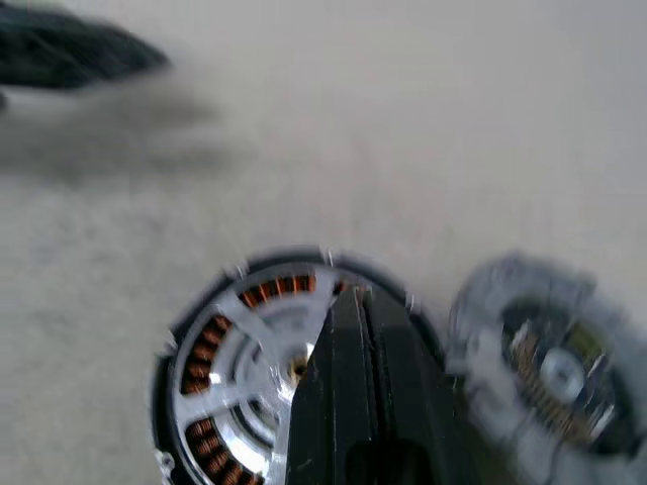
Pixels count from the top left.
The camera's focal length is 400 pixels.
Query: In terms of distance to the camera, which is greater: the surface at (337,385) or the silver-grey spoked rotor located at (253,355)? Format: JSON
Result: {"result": "silver-grey spoked rotor located at (253,355)"}
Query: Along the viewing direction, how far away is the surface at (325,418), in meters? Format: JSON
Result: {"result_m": 0.060}
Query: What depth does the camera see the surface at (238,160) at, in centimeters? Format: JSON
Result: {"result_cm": 20.2}
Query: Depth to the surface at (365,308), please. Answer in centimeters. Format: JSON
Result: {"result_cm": 8.3}
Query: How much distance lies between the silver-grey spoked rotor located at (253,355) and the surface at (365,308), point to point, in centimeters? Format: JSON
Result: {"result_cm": 4.5}
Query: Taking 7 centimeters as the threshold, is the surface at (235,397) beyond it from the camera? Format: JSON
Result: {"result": true}
